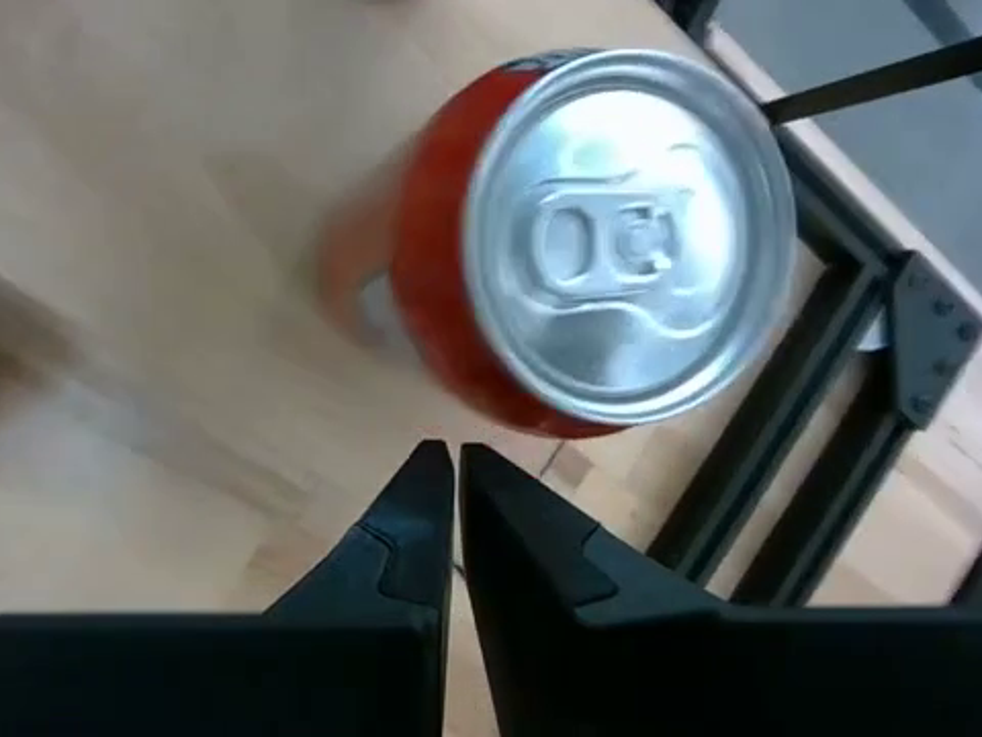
Measured from the camera, the orange can seen at (557, 254) is 96 millimetres away.
From the image, the width of the orange can seen at (557, 254) is estimated at 64 millimetres.
